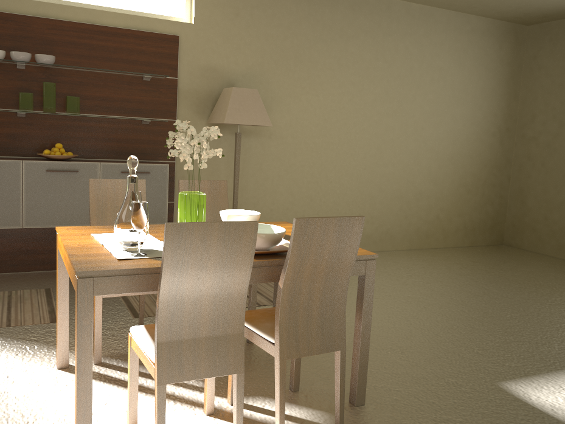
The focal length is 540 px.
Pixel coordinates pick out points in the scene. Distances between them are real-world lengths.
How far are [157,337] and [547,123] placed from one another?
656 cm

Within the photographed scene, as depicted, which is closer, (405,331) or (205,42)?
(405,331)

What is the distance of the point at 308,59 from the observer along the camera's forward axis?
5871 mm

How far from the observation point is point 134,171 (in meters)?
2.39

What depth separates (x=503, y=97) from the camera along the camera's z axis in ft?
23.9

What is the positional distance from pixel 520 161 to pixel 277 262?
6.04 meters

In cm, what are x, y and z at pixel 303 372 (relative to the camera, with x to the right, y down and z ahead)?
(12, 93, 312)

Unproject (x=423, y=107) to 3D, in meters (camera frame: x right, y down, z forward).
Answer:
(1.74, -1.28, 6.69)

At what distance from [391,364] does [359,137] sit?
3.50 m

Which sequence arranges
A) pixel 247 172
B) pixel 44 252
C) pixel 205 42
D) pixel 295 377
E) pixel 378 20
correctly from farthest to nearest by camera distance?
pixel 378 20
pixel 247 172
pixel 205 42
pixel 44 252
pixel 295 377

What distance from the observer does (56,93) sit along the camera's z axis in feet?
15.6

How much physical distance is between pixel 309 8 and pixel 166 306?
15.1 feet

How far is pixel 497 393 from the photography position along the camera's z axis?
301 cm

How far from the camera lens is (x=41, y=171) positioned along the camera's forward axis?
14.7 feet

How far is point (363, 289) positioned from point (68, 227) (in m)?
1.61

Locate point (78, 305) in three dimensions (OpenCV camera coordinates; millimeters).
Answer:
(-784, 360, 2058)

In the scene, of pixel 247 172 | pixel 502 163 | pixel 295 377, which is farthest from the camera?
pixel 502 163

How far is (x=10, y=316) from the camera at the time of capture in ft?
12.2

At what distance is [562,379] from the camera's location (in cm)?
325

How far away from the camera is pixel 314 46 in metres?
5.89

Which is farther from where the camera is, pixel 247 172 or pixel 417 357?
pixel 247 172

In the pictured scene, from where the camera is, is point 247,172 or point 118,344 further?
point 247,172

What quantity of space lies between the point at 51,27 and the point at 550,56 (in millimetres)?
5950
